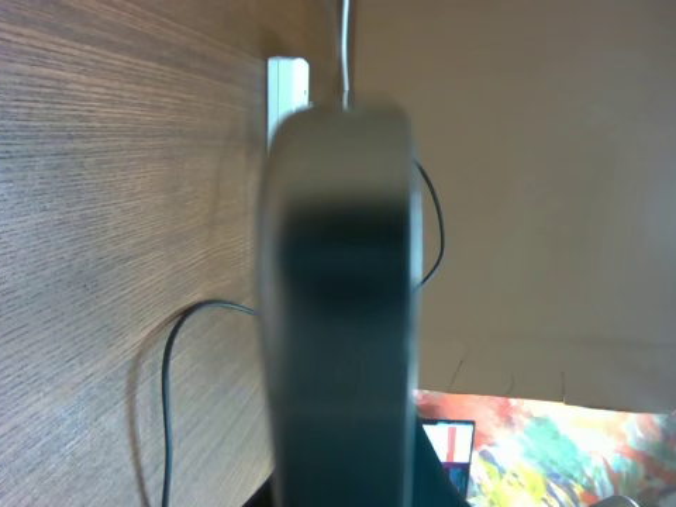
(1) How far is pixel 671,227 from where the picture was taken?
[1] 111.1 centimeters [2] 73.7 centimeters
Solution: 2
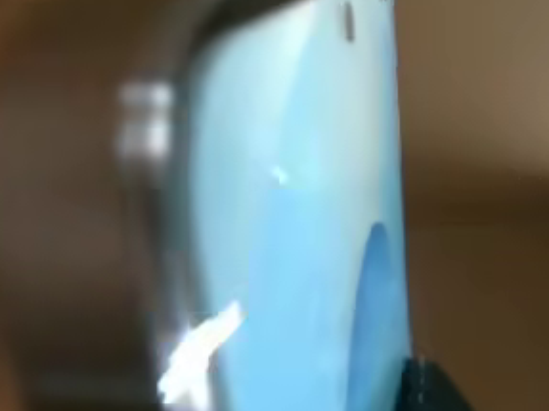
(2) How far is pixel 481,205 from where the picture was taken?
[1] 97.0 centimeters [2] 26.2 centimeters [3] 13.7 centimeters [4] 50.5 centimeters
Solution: 1
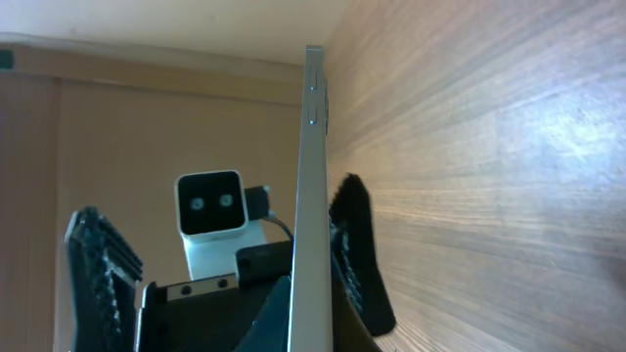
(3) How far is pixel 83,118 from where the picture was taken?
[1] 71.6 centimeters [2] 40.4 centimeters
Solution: 1
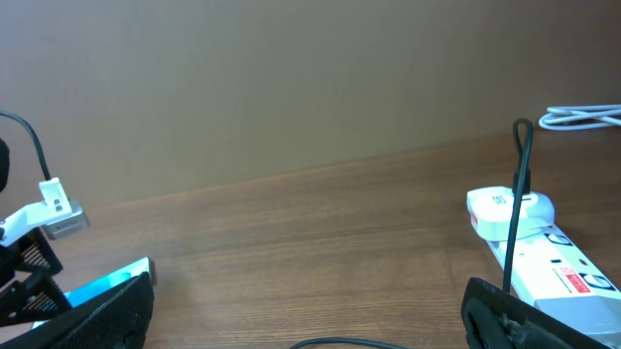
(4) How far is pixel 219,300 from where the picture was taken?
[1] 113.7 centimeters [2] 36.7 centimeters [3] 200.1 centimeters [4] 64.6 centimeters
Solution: 2
